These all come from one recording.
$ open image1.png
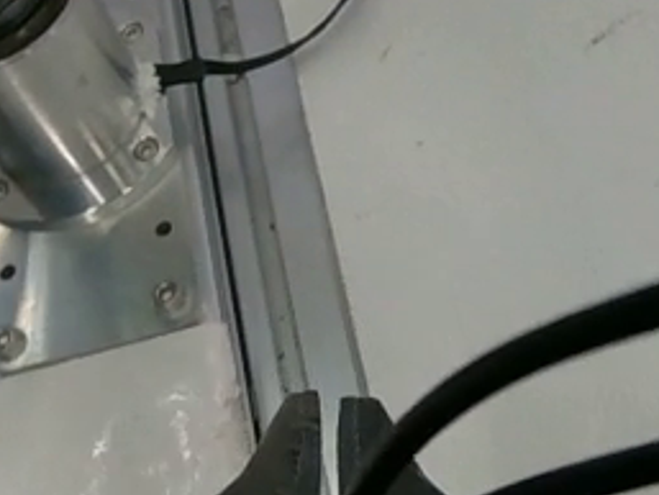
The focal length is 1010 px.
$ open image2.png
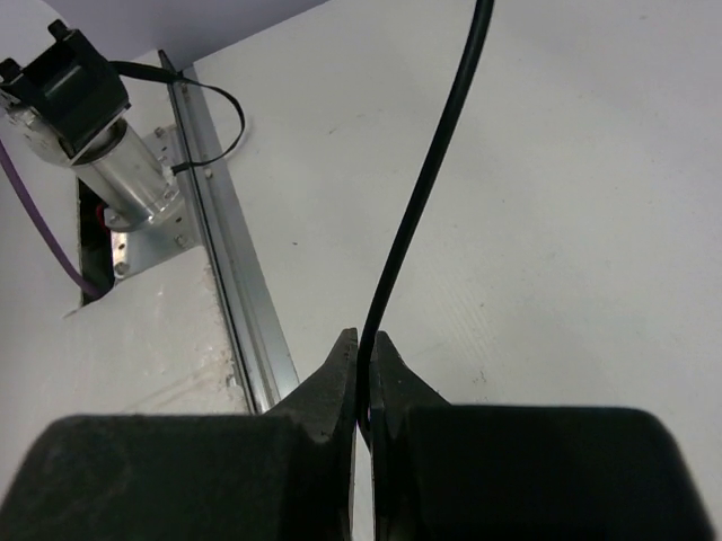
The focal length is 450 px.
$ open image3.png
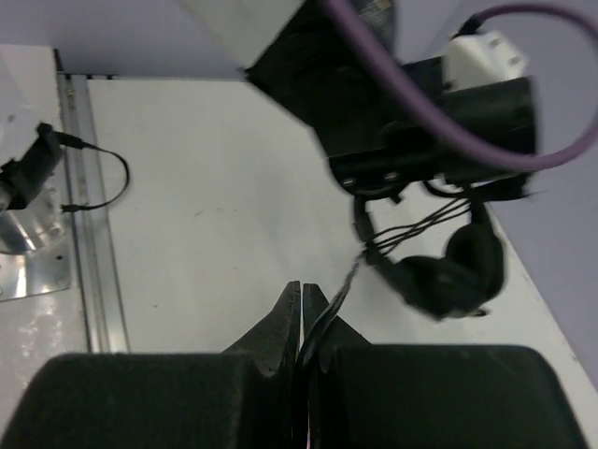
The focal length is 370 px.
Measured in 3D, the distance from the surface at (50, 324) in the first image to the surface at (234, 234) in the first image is 7.2 centimetres.
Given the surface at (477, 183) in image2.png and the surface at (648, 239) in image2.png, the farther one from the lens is the surface at (477, 183) in image2.png.
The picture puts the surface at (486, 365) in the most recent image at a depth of 3.3 centimetres.
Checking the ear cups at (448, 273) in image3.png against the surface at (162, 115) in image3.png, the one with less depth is the ear cups at (448, 273) in image3.png.
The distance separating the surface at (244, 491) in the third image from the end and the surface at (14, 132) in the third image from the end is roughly 26.3 centimetres.
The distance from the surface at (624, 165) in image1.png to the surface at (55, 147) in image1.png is 19.7 centimetres.
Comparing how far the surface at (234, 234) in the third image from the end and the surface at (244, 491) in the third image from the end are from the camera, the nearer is the surface at (244, 491) in the third image from the end.
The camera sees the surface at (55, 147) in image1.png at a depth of 34.7 centimetres.
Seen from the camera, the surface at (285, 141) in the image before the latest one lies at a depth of 46.4 centimetres.
